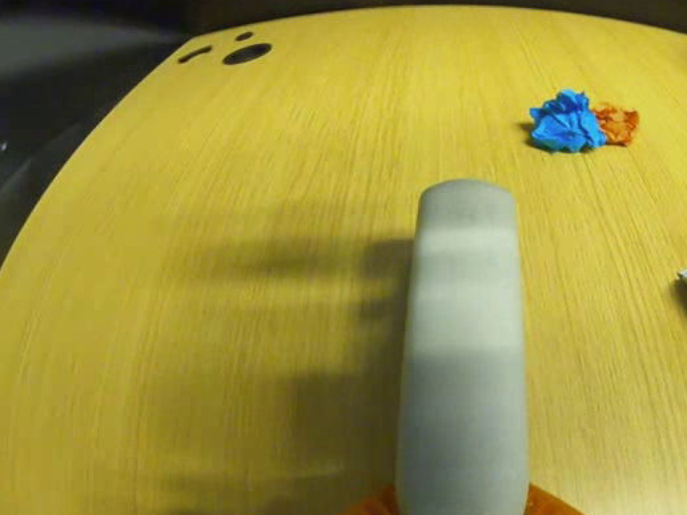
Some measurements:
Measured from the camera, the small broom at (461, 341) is 11.0 centimetres away.
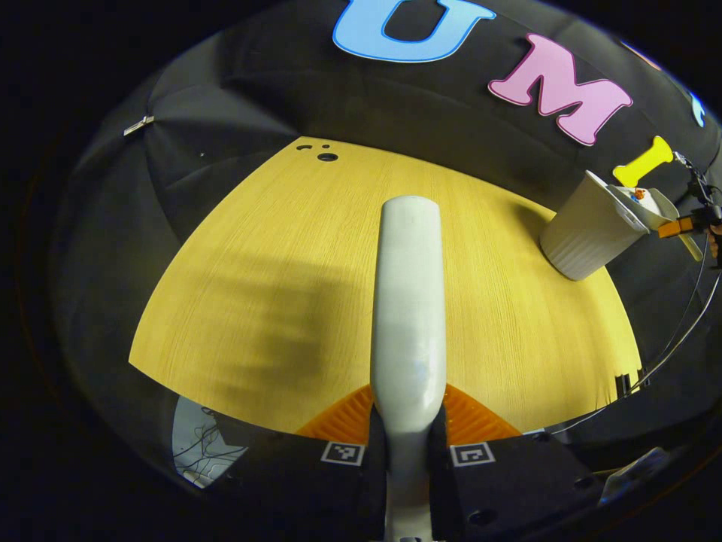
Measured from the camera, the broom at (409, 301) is 11.4 centimetres away.
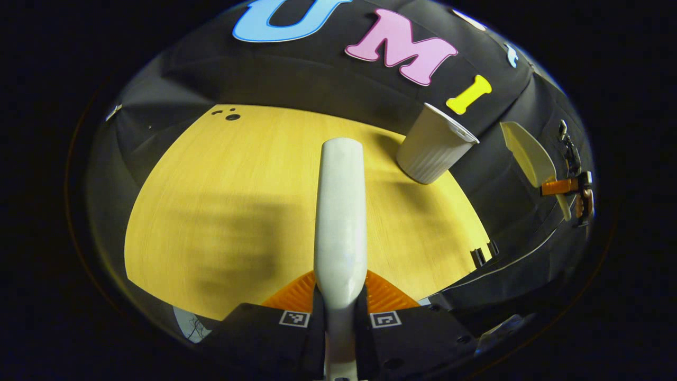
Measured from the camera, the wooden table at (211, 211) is 24.1 centimetres away.
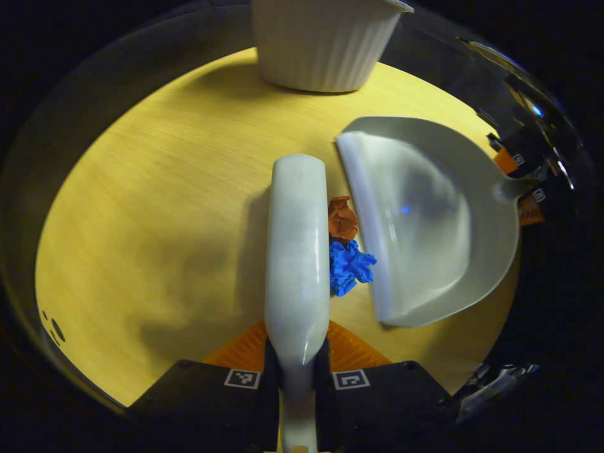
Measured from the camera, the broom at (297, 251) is 11.3 centimetres away.
